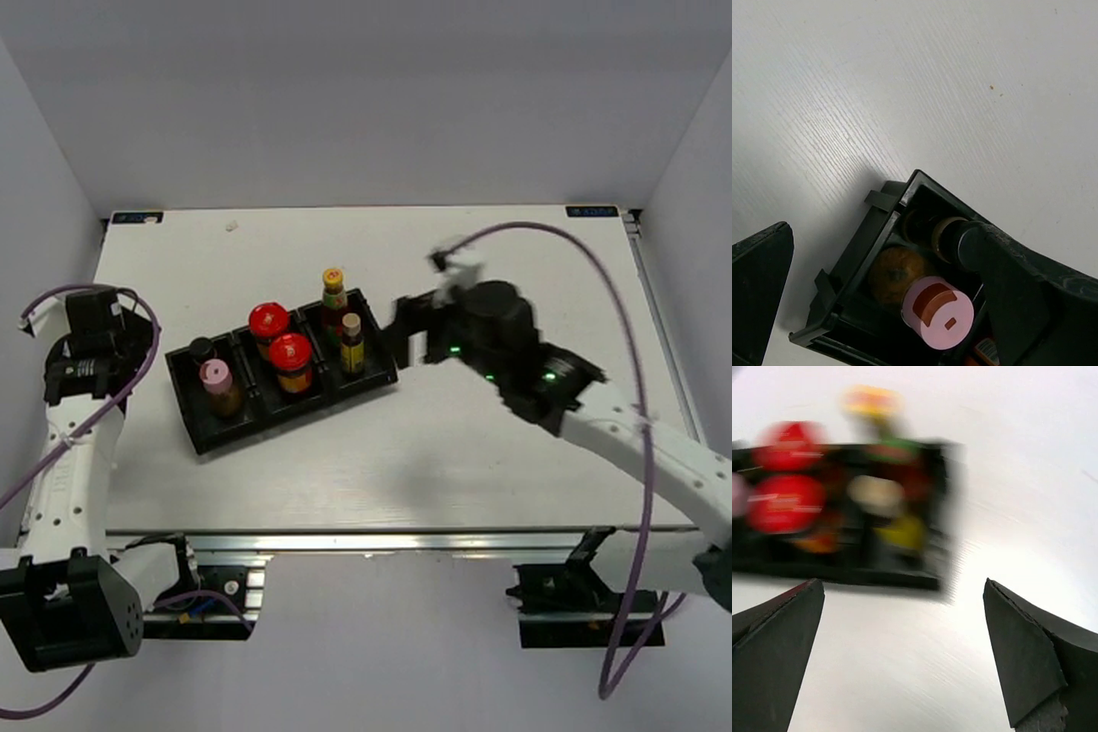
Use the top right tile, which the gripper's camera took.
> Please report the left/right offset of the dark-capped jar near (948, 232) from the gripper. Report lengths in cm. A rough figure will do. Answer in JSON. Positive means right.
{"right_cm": 5}
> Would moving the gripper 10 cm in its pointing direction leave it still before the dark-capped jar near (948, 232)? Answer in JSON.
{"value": false}
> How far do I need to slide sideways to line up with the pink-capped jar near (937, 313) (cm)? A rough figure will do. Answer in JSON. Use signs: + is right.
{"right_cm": 4}
